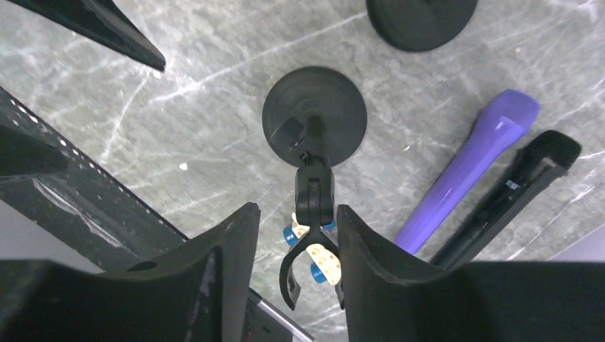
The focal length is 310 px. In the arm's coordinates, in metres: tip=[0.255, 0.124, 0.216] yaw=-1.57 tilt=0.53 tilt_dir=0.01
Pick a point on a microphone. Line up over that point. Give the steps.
Microphone: pixel (509, 114)
Going straight down, the gripper lands at: (296, 201)
Offset right in the picture ≈ 0.205 m
Offset up in the picture ≈ 0.016 m
Picture right, in the arm's axes = (cos(yaw), sin(yaw)) = (cos(-1.57), sin(-1.57)) = (0.001, -1.000)
Picture up, in the arm's axes = (-sin(yaw), cos(yaw)) = (1.000, 0.001)
Move = offset right · picture right + offset up · picture up = 0.205 · (0.001, -1.000) + 0.016 · (1.000, 0.001) = (0.016, -0.205) m
Goal = tip + move = (0.255, 0.124) + (0.016, -0.205) = (0.271, -0.081) m
Distance to move = √(0.016² + (-0.205)²) = 0.206 m
Already lined up (within 0.02 m)? 0.206 ≥ 0.02, so no
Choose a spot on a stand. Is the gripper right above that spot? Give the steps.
Stand: pixel (417, 24)
Going straight down, the gripper lands at: (296, 201)
Offset right in the picture ≈ 0.111 m
Offset up in the picture ≈ 0.100 m
Picture right, in the arm's axes = (cos(yaw), sin(yaw)) = (cos(-1.57), sin(-1.57)) = (0.001, -1.000)
Picture up, in the arm's axes = (-sin(yaw), cos(yaw)) = (1.000, 0.001)
Move = offset right · picture right + offset up · picture up = 0.111 · (0.001, -1.000) + 0.100 · (1.000, 0.001) = (0.100, -0.111) m
Goal = tip + move = (0.255, 0.124) + (0.100, -0.111) = (0.355, 0.013) m
Distance to move = √(0.100² + (-0.111)²) = 0.149 m
Lined up (within 0.02 m)? 0.149 ≥ 0.02, so no
